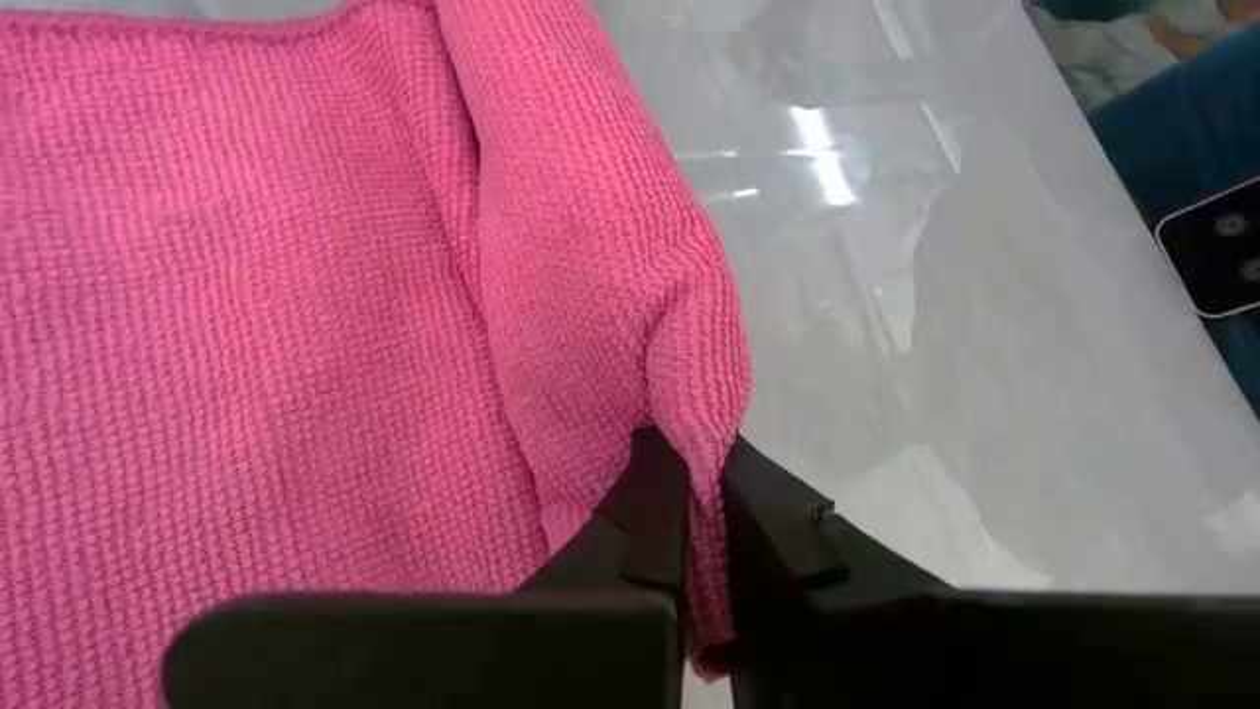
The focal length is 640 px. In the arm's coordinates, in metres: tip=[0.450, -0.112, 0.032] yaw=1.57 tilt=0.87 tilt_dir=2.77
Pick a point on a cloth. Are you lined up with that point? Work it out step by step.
Cloth: pixel (369, 288)
Spot straight below the gripper: (639, 503)
Gap right in the image ≈ -0.058 m
Gap up in the image ≈ 0.035 m
Image right, in the arm's axes = (cos(yaw), sin(yaw)) = (cos(1.57), sin(1.57)) = (0.001, 1.000)
Image up, in the arm's axes = (-sin(yaw), cos(yaw)) = (-1.000, 0.001)
Move = gap right × image right + gap up × image up = -0.058 × (0.001, 1.000) + 0.035 × (-1.000, 0.001) = (-0.035, -0.058) m
New position = tip + move = (0.450, -0.112) + (-0.035, -0.058) = (0.415, -0.170) m
Length of the move = √((-0.035)² + (-0.058)²) = 0.068 m
Lined up (within 0.02 m)? 0.068 ≥ 0.02, so no
